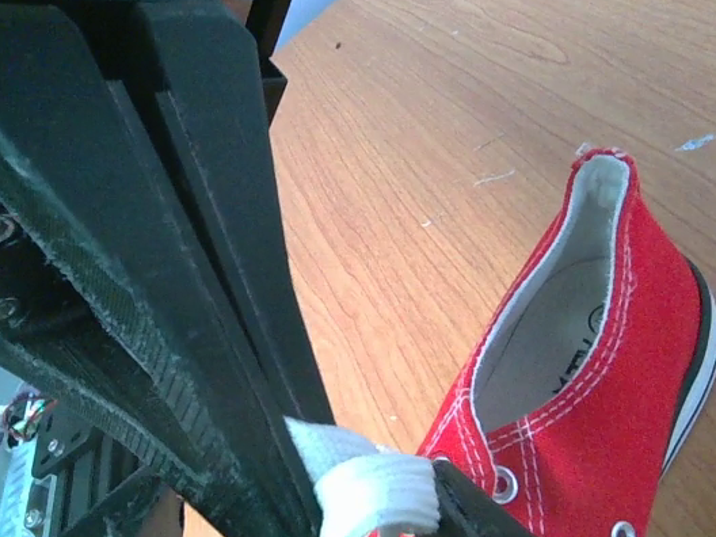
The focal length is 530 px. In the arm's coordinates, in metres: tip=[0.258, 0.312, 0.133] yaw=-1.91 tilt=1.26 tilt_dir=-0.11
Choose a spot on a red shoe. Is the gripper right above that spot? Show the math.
Red shoe: pixel (571, 407)
Spot straight below the gripper: (296, 489)
Gap right in the image ≈ 0.043 m
Gap up in the image ≈ 0.035 m
Image right, in the arm's axes = (cos(yaw), sin(yaw)) = (cos(-1.91), sin(-1.91)) = (-0.333, -0.943)
Image up, in the arm's axes = (-sin(yaw), cos(yaw)) = (0.943, -0.333)
Move = gap right × image right + gap up × image up = 0.043 × (-0.333, -0.943) + 0.035 × (0.943, -0.333) = (0.019, -0.052) m
New position = tip + move = (0.258, 0.312) + (0.019, -0.052) = (0.277, 0.260) m
Length of the move = √(0.019² + (-0.052)²) = 0.055 m
Lined up (within 0.02 m)? 0.055 ≥ 0.02, so no
